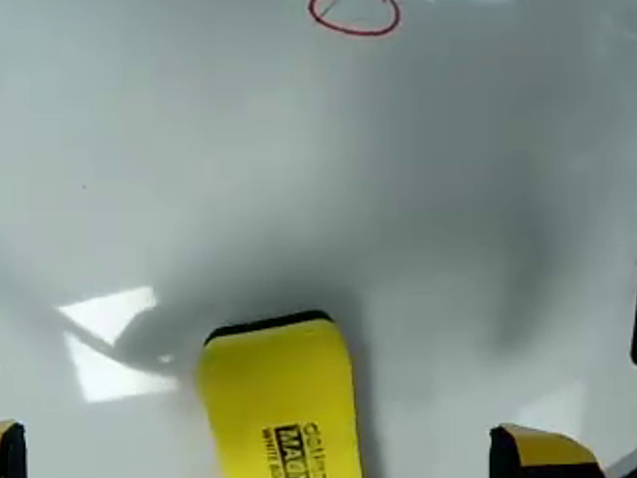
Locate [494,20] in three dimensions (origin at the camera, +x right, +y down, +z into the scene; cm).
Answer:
(8.5, -10.0, 16.2)

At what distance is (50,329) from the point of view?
14.1 cm

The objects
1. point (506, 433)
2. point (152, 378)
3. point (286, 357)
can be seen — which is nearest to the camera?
point (506, 433)

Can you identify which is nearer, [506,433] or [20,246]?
[506,433]

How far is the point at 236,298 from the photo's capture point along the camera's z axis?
150 millimetres

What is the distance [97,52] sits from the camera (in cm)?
14.2

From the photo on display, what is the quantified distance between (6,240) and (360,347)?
15.3 centimetres

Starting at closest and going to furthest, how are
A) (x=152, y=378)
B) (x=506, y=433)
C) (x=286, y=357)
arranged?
(x=506, y=433), (x=286, y=357), (x=152, y=378)

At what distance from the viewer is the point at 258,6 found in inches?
5.89

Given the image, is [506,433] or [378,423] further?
[378,423]

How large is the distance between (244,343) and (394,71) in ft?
0.386

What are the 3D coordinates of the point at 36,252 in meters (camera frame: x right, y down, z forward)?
(-0.114, 0.005, 0.140)

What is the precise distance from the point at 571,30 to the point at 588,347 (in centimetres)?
15.8

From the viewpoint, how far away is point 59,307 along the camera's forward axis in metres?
0.142

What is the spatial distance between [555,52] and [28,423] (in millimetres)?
305

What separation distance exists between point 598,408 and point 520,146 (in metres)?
0.143

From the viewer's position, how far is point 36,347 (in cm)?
14.0

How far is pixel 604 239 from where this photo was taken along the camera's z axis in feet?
0.556

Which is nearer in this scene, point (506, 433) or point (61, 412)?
point (506, 433)

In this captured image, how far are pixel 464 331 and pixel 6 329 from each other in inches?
7.68

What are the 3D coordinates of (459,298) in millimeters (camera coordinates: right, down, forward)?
(57, 23, 160)

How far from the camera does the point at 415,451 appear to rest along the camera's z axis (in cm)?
15.9

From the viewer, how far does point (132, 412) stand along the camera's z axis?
146 mm
